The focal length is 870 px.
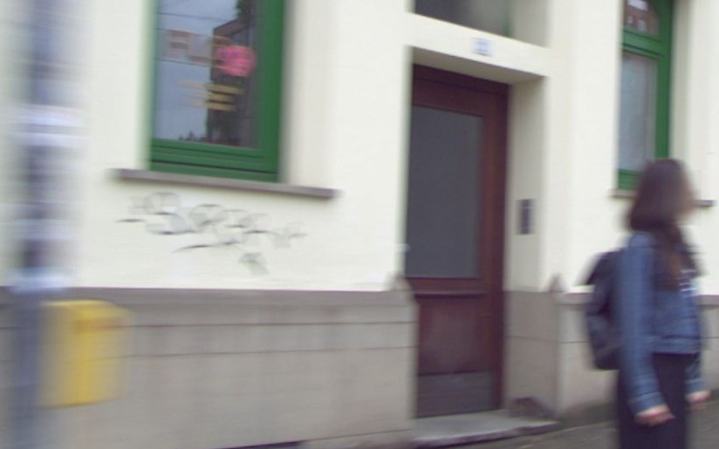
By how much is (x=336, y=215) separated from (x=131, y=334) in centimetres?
127

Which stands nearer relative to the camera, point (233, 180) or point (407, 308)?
point (233, 180)

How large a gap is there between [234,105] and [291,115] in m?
0.32

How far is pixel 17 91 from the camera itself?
4093 millimetres

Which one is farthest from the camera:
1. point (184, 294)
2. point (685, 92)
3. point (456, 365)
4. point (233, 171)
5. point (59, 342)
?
point (685, 92)

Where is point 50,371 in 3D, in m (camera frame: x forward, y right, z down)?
(4.00, -1.34, 0.63)

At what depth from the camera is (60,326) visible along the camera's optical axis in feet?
13.3

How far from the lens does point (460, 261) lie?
704 centimetres

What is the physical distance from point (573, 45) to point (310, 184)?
2263mm

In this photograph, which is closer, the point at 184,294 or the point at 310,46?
the point at 184,294

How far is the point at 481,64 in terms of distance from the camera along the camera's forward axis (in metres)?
5.79

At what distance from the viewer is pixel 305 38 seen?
194 inches

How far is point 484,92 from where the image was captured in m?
6.07

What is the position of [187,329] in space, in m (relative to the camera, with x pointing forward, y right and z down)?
(4.35, -0.82, 0.50)

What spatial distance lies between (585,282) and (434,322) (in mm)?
2592

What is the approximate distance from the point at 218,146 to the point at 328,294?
0.99 m

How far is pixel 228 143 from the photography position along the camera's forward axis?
16.1 feet

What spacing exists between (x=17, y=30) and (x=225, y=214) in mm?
1233

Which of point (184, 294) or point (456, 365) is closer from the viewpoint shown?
point (184, 294)

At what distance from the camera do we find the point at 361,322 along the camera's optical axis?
4.86 meters

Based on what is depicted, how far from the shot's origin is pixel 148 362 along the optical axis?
4.25 meters

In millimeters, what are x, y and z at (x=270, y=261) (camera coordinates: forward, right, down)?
(4682, -460, 193)

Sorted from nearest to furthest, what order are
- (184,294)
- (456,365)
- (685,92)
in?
(184,294)
(456,365)
(685,92)
